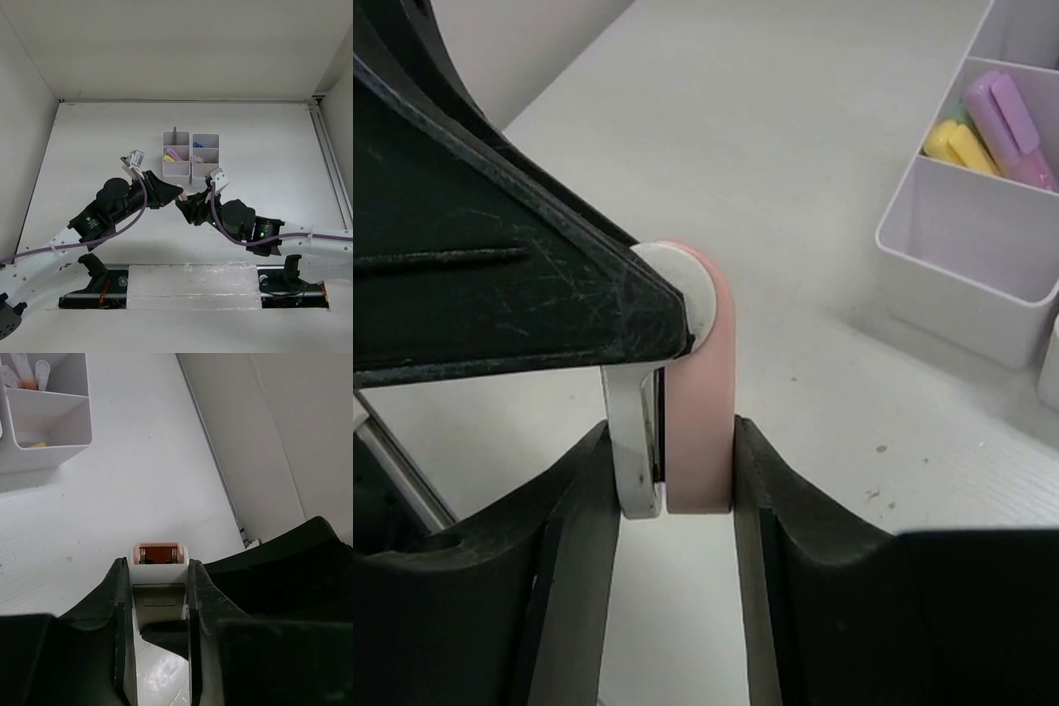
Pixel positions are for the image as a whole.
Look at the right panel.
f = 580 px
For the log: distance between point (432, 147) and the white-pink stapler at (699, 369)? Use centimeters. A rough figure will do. about 7 centimeters
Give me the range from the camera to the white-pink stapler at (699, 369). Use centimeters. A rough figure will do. about 13 centimeters
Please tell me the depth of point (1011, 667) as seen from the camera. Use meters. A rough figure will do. about 0.03 meters
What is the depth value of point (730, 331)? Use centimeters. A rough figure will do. about 12 centimeters
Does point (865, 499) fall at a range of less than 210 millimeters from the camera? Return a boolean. false
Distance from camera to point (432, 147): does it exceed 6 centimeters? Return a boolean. true
